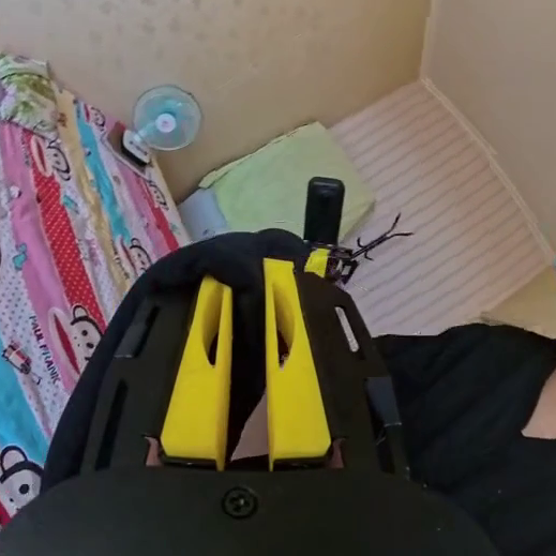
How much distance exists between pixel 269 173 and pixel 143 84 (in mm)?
1333

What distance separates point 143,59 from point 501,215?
10.515ft

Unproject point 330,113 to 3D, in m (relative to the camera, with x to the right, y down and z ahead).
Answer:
(0.508, -1.524, 2.558)

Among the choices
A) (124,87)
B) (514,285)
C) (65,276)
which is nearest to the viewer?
(65,276)

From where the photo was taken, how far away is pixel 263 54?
5.280 ft

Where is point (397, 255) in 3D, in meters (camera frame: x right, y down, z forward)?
(1.103, -0.202, 2.670)

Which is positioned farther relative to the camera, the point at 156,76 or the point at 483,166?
the point at 483,166

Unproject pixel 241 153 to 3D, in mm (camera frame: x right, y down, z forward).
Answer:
(-315, -1108, 2556)

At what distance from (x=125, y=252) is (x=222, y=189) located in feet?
5.237

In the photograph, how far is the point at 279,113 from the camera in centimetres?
227.0

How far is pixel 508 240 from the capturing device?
97.31 inches

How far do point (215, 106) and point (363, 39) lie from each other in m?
1.232

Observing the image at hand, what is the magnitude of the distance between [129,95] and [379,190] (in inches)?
87.45

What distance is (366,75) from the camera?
88.22 inches

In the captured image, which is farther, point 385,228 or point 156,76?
point 385,228

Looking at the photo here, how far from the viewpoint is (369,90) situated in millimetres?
2461

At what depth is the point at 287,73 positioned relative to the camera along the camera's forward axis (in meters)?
1.875

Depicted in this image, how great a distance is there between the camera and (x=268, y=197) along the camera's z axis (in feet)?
8.256

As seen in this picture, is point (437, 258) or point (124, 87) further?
point (437, 258)

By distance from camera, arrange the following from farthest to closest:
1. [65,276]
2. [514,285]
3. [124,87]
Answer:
[514,285], [124,87], [65,276]

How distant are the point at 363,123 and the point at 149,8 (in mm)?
2287

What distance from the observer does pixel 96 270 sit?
914mm

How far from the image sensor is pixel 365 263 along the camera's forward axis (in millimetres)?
2708
